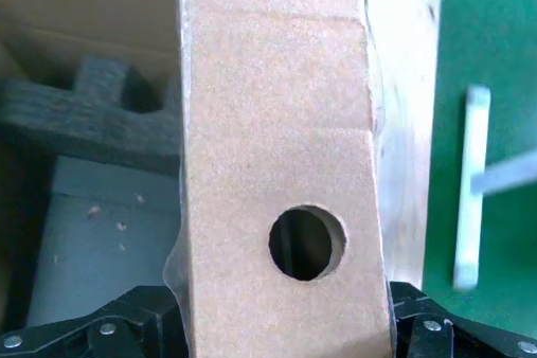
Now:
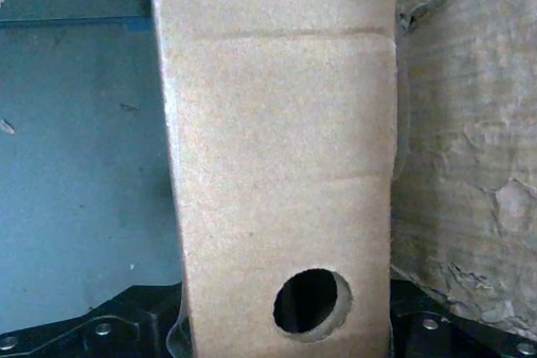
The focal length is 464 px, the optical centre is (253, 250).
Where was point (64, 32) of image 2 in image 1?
[161, 214]
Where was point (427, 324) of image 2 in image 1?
on the gripper
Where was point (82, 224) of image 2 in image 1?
hidden
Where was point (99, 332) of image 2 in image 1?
on the gripper
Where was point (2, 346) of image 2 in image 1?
on the gripper
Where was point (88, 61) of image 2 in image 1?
[168, 228]
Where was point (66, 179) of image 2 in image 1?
[140, 276]
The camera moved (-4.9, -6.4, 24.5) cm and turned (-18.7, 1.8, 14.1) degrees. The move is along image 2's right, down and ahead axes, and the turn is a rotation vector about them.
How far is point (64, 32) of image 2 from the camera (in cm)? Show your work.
In image 1: (161, 214)
Lens distortion: small
Without the rotation = (161, 214) rotated by (18.7, -1.8, -14.1) degrees = (112, 81)
Disparity in y = 81 - 32 = 49 px
Pixels from centre = 81 - 250 = -169 px
Depth = (focal length · move down - pixels from centre · move ahead) / disparity = (464 · (-6.4) - (-169) · 24.5) / 49 = (-2969.6 - (-4140.5)) / 49 = 1170.9 / 49 = 23.9 cm
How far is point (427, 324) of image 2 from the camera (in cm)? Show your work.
In image 1: it moves with the camera, so can't triangulate
Estimated depth ≈ 11.8 cm
